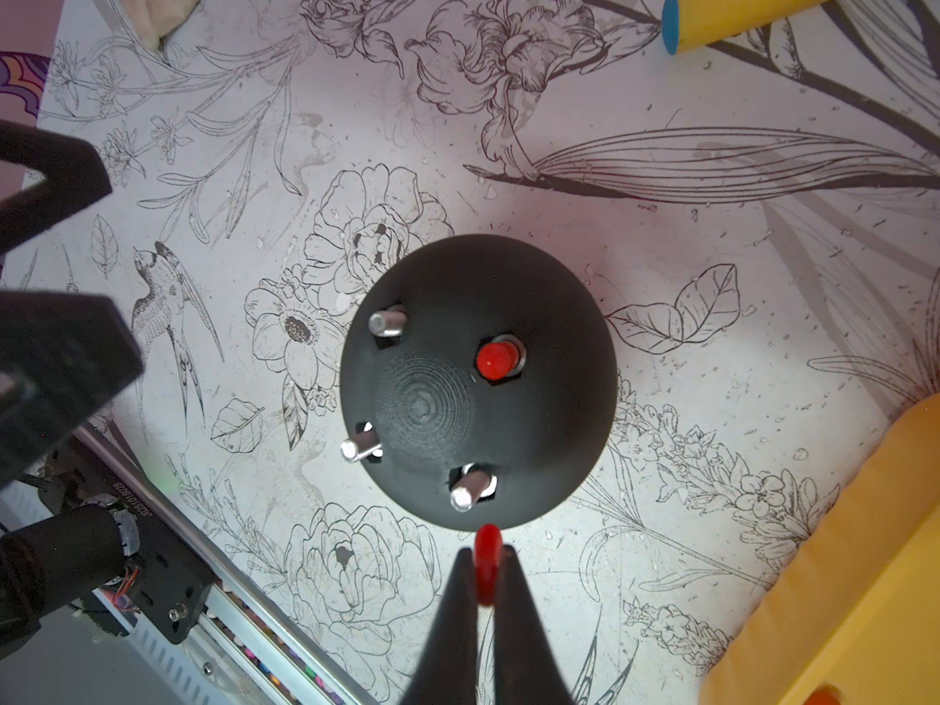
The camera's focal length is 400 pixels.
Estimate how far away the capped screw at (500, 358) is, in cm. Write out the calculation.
True size ≈ 1.2 cm
Edges: (489, 341), (513, 376)
Size in pixels = √((513 − 489)² + (376 − 341)²) = 42 px
Depth = focal length × true size / size in pixels = 400 × 1.2 / 42 = 11.4 cm
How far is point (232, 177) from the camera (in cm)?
28.8
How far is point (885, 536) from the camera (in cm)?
14.5
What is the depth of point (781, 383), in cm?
19.7
